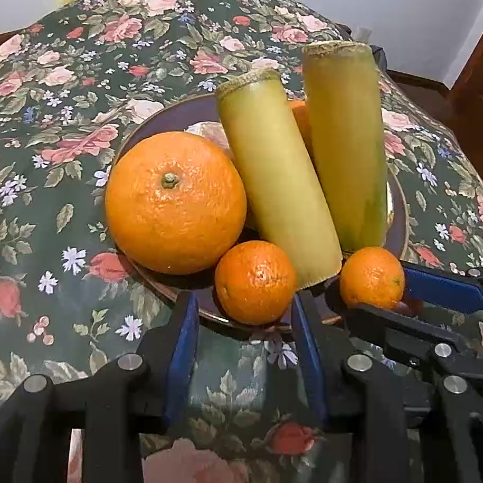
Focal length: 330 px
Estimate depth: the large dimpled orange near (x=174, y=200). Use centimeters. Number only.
12.7
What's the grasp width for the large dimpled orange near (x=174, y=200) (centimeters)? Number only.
6.2
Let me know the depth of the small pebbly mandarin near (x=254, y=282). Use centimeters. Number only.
13.0
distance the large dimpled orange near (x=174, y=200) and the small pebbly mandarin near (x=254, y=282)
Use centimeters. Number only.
4.6
